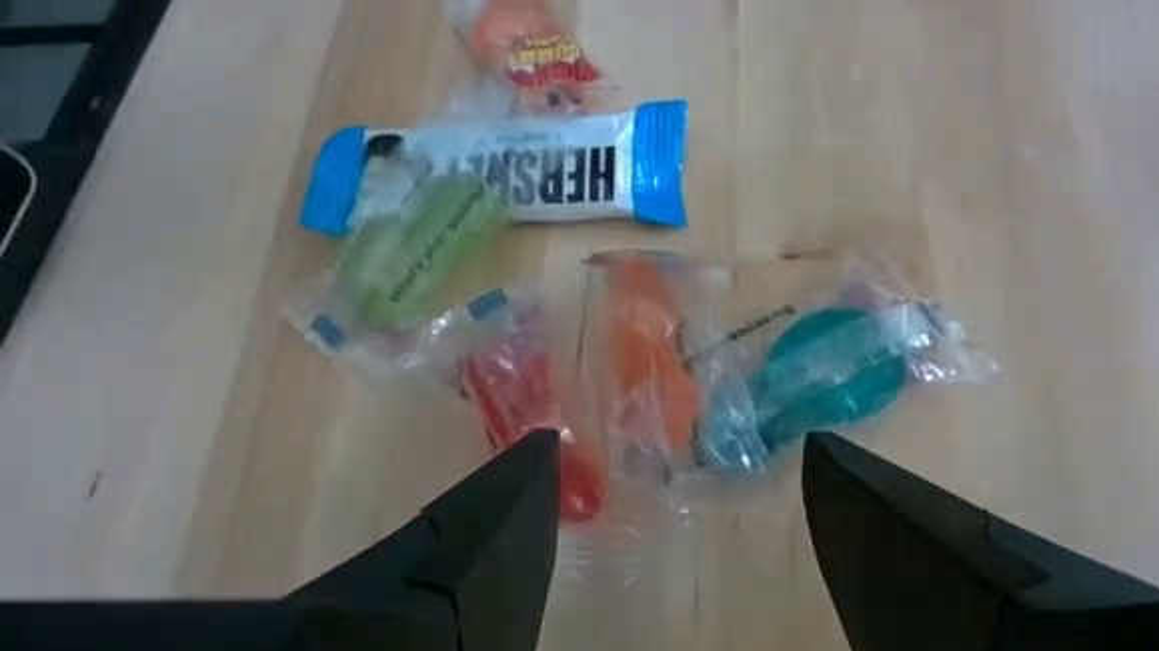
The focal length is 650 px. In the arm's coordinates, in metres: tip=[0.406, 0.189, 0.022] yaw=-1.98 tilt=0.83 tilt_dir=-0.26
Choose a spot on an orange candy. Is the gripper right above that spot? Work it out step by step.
Orange candy: pixel (645, 371)
Where the gripper would land: (709, 502)
Error right in the image ≈ -0.010 m
Error up in the image ≈ 0.020 m
Image right, in the arm's axes = (cos(yaw), sin(yaw)) = (cos(-1.98), sin(-1.98)) = (-0.398, -0.917)
Image up, in the arm's axes = (-sin(yaw), cos(yaw)) = (0.917, -0.398)
Move = error right × image right + error up × image up = -0.010 × (-0.398, -0.917) + 0.020 × (0.917, -0.398) = (0.022, 0.001) m
New position = tip + move = (0.406, 0.189) + (0.022, 0.001) = (0.428, 0.190) m
Length of the move = √(0.022² + 0.001²) = 0.022 m
Lined up (within 0.02 m)? 0.022 ≥ 0.02, so no
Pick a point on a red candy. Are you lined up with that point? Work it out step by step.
Red candy: pixel (525, 409)
Where the gripper would land: (709, 502)
Error right in the image ≈ -0.034 m
Error up in the image ≈ 0.016 m
Image right, in the arm's axes = (cos(yaw), sin(yaw)) = (cos(-1.98), sin(-1.98)) = (-0.398, -0.917)
Image up, in the arm's axes = (-sin(yaw), cos(yaw)) = (0.917, -0.398)
Move = error right × image right + error up × image up = -0.034 × (-0.398, -0.917) + 0.016 × (0.917, -0.398) = (0.028, 0.025) m
New position = tip + move = (0.406, 0.189) + (0.028, 0.025) = (0.434, 0.214) m
Length of the move = √(0.028² + 0.025²) = 0.038 m
Lined up (within 0.02 m)? 0.038 ≥ 0.02, so no
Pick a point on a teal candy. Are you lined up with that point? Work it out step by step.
Teal candy: pixel (821, 377)
Where the gripper would land: (709, 502)
Error right in the image ≈ 0.024 m
Error up in the image ≈ 0.021 m
Image right, in the arm's axes = (cos(yaw), sin(yaw)) = (cos(-1.98), sin(-1.98)) = (-0.398, -0.917)
Image up, in the arm's axes = (-sin(yaw), cos(yaw)) = (0.917, -0.398)
Move = error right × image right + error up × image up = 0.024 × (-0.398, -0.917) + 0.021 × (0.917, -0.398) = (0.010, -0.030) m
New position = tip + move = (0.406, 0.189) + (0.010, -0.030) = (0.416, 0.159) m
Length of the move = √(0.010² + (-0.030)²) = 0.032 m
Lined up (within 0.02 m)? 0.032 ≥ 0.02, so no
